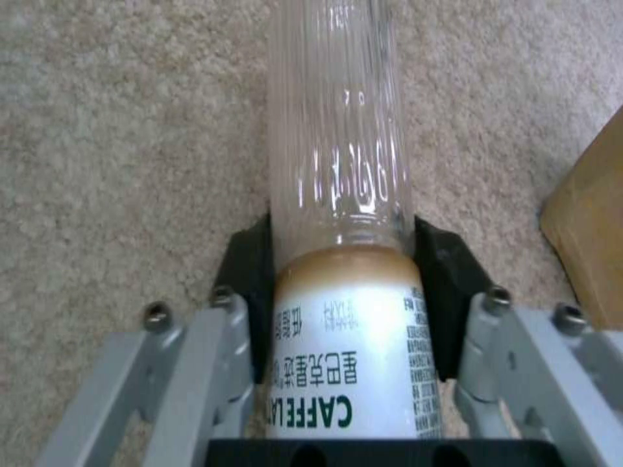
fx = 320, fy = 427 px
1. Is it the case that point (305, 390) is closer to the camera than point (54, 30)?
Yep.
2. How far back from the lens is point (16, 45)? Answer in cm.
11
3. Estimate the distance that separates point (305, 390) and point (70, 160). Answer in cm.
9
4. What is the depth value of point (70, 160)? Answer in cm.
10
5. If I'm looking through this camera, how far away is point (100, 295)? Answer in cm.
10
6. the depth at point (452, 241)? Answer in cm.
10
